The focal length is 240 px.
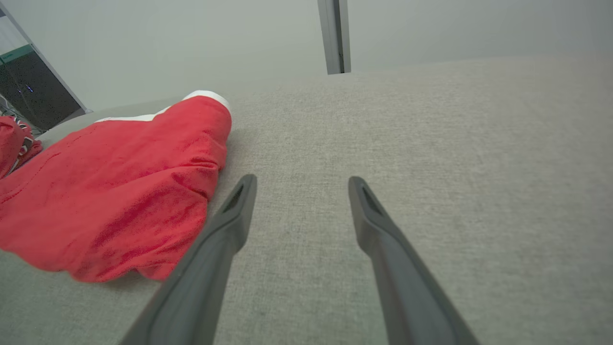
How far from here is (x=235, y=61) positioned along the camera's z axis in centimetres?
66.0

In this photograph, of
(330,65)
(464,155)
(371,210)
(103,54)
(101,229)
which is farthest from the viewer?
(103,54)

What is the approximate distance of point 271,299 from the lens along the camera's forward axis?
123mm

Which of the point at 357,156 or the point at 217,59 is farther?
the point at 217,59

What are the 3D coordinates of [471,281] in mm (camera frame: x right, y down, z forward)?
(81, 54, 111)

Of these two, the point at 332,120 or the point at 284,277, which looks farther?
the point at 332,120

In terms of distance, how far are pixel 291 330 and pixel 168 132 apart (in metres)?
0.169

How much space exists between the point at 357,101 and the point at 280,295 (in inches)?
8.12

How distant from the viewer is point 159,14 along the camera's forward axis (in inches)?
24.14

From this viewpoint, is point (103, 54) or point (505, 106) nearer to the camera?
point (505, 106)

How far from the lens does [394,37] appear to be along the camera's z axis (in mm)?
543

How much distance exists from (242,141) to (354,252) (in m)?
0.158

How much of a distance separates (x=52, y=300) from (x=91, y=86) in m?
1.008

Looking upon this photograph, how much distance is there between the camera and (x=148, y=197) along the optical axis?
144 mm

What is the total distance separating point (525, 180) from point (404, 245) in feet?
0.429

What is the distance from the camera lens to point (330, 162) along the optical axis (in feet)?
0.619

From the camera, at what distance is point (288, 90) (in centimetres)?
32.4

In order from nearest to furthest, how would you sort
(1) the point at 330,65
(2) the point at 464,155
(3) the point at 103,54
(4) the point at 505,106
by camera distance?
(2) the point at 464,155 → (4) the point at 505,106 → (1) the point at 330,65 → (3) the point at 103,54

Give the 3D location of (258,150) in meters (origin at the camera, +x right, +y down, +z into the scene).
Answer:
(-0.044, -0.018, 0.220)

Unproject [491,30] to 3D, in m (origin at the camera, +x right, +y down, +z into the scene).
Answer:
(0.404, -0.303, 0.493)

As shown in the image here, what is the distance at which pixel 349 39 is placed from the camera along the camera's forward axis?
569mm

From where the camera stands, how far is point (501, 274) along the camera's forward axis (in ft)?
0.362

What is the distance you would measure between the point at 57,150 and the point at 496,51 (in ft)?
2.513
